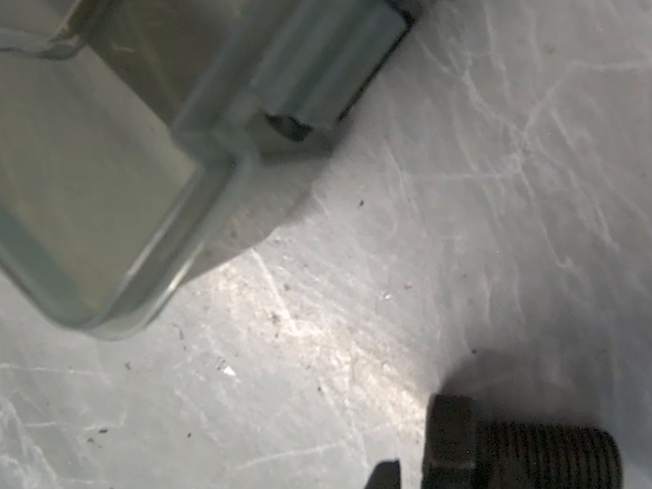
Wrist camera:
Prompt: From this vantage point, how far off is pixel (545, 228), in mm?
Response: 98 millimeters

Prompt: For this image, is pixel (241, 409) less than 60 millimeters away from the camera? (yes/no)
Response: No

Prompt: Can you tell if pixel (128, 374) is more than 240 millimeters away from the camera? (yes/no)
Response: No

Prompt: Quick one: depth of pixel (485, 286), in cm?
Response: 10.6 centimeters

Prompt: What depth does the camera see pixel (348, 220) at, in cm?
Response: 11.6 centimeters

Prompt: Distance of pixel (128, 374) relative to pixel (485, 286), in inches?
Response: 3.9 inches

